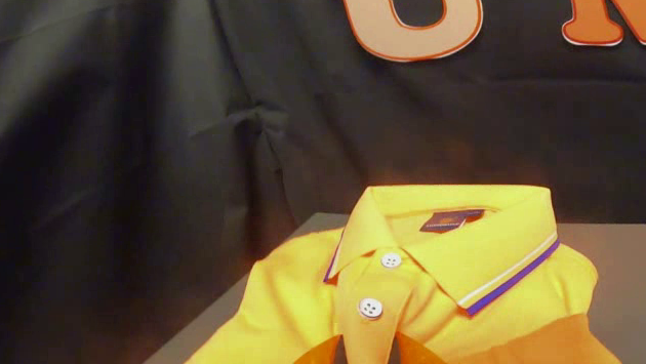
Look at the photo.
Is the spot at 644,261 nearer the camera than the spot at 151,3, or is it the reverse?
The spot at 644,261.
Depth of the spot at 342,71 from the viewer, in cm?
Approx. 70.8 centimeters.
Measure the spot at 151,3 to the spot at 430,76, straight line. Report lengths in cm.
Approx. 66.0 centimeters.
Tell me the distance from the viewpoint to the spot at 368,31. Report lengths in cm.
Approx. 63.2 centimeters.
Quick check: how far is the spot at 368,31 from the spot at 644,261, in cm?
Approx. 66.8 centimeters.
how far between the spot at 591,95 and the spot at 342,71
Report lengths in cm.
Approx. 52.9 centimeters.
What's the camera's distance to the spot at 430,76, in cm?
Approx. 60.8 centimeters.
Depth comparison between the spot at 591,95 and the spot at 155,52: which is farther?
The spot at 155,52.
